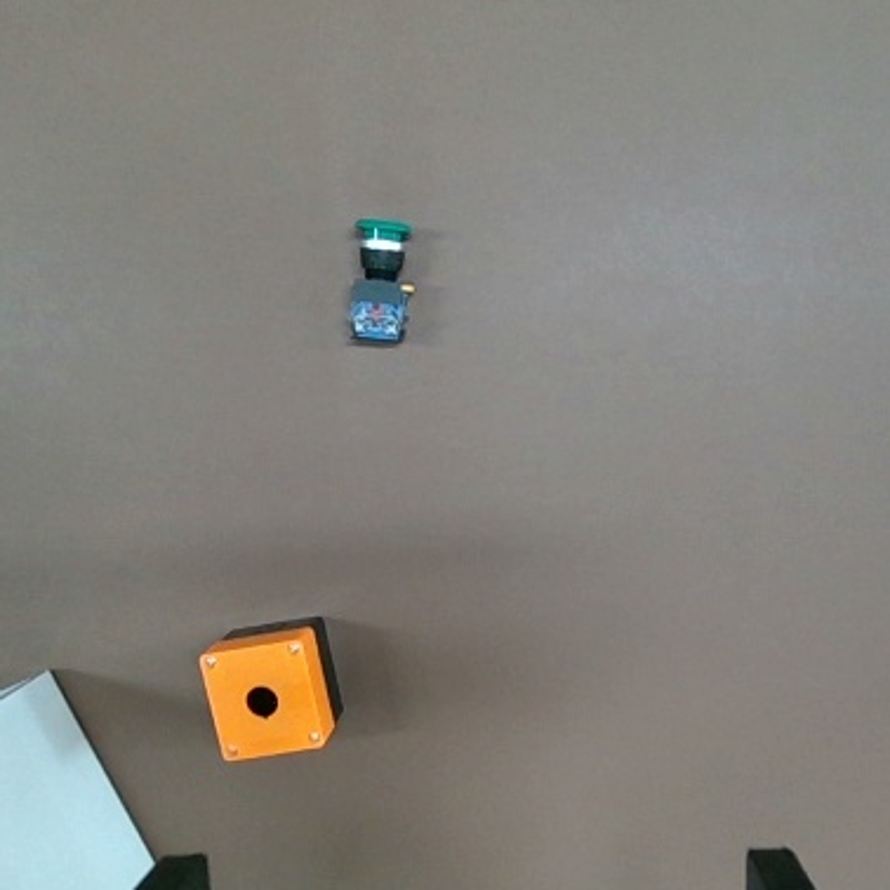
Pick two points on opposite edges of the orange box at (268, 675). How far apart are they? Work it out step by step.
Physical span ≈ 8.6 cm
Edges: (260, 628), (282, 751)
Span in pixels = √((282 - 260)² + (751 - 628)²) = 125 px
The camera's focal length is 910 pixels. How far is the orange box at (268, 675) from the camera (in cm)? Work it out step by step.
Distance from the camera = focal length × physical span / span in pixels = 910 × 8.6 / 125 = 62.6 cm
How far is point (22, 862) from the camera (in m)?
0.56
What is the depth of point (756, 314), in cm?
62.9
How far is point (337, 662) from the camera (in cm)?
67.8
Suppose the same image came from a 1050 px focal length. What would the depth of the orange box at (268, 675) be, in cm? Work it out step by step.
Distance from the camera = focal length × physical span / span in pixels = 1050 × 8.6 / 125 = 72.2 cm
